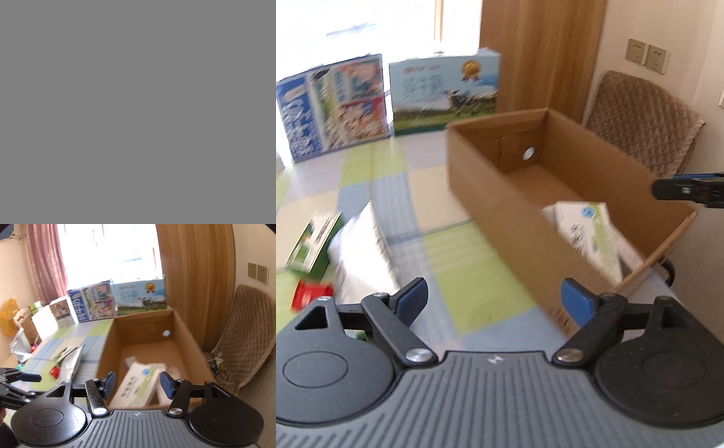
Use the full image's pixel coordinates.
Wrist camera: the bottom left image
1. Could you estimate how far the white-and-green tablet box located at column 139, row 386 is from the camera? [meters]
Roughly 0.267 meters from the viewpoint.
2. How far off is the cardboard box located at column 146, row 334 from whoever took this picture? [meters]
Close to 0.474 meters.
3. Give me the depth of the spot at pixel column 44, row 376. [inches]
Estimated at 16.8 inches.
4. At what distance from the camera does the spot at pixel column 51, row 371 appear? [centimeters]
42.7 centimeters or so.
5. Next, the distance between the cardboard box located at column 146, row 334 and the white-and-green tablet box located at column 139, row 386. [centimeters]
Approximately 24.4 centimeters.
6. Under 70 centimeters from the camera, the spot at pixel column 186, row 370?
Yes
